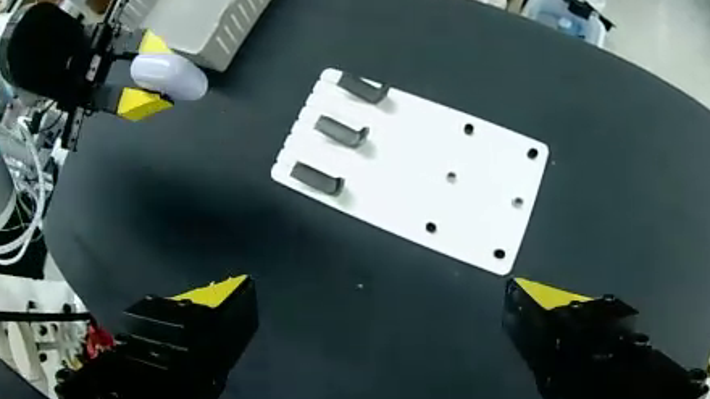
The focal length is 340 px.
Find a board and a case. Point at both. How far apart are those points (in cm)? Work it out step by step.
Board: at (415, 176), depth: about 37.9 cm
Case: at (167, 73), depth: about 17.6 cm
Offset in the image plane: about 18.6 cm
Depth offset = 37.9 - 17.6 = 20.3 cm
Total distance = sqrt(offset in the image plane^2 + depth offset^2) = sqrt(18.6^2 + 20.3^2) = 27.5 cm
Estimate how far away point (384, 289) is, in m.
0.353
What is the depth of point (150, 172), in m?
0.435
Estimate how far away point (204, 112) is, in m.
0.452
